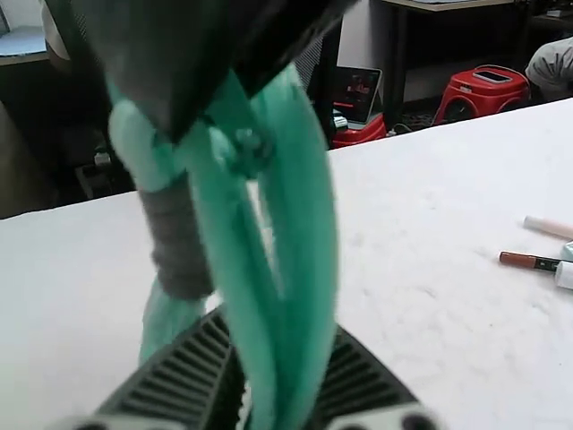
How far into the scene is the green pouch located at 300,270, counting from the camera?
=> 89 mm
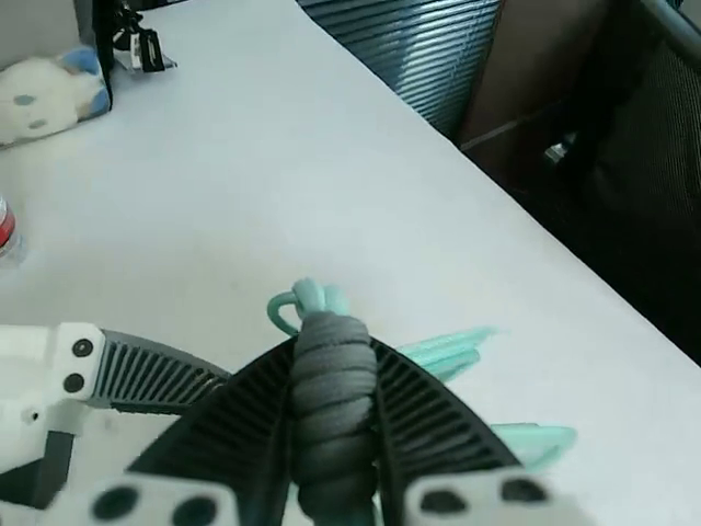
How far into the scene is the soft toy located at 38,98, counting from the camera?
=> 418 mm
